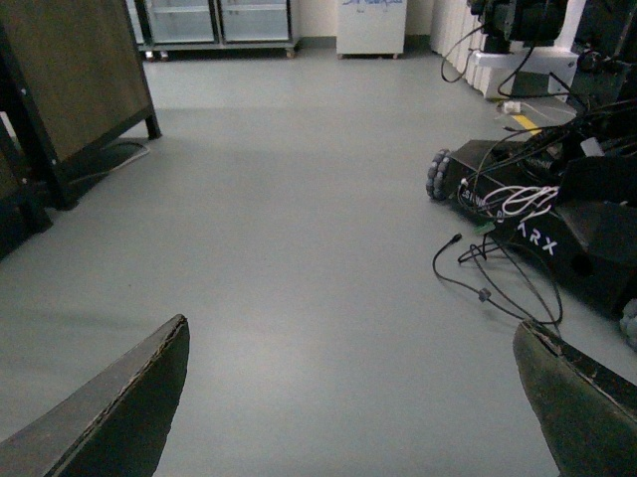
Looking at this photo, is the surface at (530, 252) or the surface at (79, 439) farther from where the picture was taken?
The surface at (530, 252).

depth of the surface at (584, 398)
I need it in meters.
0.076 m.

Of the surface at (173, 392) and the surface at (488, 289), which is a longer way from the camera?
The surface at (488, 289).

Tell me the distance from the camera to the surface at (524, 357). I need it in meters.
0.095 m.

